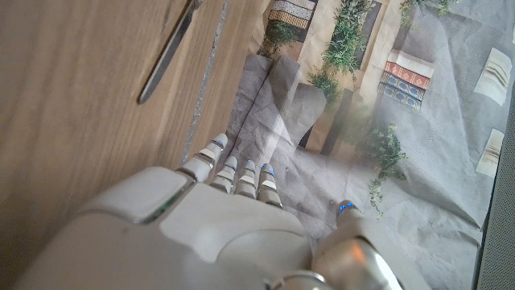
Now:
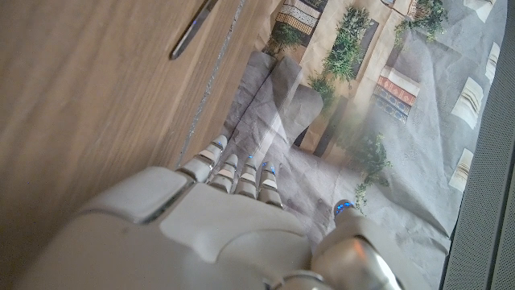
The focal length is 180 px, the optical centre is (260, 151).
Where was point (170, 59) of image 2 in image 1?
[139, 104]
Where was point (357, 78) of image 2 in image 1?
[362, 67]
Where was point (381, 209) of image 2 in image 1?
[400, 203]
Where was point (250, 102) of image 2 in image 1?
[250, 108]
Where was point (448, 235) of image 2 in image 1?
[479, 226]
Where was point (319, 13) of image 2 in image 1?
[314, 3]
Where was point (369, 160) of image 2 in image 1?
[382, 154]
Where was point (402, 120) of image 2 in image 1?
[416, 106]
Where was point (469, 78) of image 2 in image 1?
[493, 49]
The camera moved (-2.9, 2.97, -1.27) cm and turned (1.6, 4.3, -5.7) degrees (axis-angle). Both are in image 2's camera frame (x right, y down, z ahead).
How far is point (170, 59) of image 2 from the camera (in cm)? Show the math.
In image 1: (139, 104)
Lens distortion: small, but non-square pixels can throw off triangulation
Estimated depth ~ 15.8 cm
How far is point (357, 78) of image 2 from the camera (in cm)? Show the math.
In image 1: (362, 67)
Lens distortion: small, but non-square pixels can throw off triangulation
Estimated depth ~ 58.3 cm
